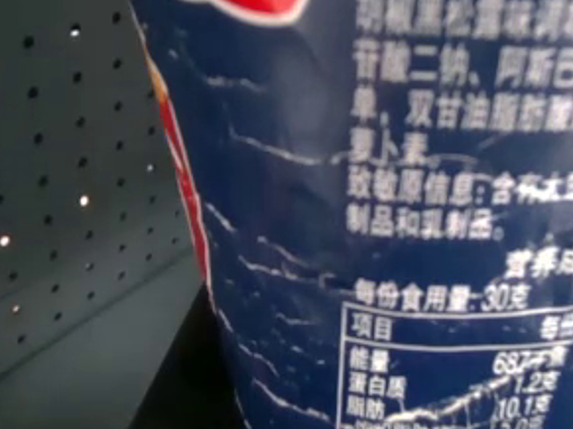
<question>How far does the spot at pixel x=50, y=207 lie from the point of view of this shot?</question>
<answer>The camera is separated from the spot at pixel x=50, y=207 by 32.0 centimetres.</answer>
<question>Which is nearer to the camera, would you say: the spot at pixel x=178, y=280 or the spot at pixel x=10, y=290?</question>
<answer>From the camera's viewpoint, the closer of the spot at pixel x=178, y=280 and the spot at pixel x=10, y=290 is the spot at pixel x=10, y=290.</answer>
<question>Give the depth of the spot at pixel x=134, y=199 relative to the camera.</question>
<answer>The distance between the lens and the spot at pixel x=134, y=199 is 36.9 centimetres.</answer>
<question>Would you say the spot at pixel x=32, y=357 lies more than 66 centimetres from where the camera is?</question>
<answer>No</answer>
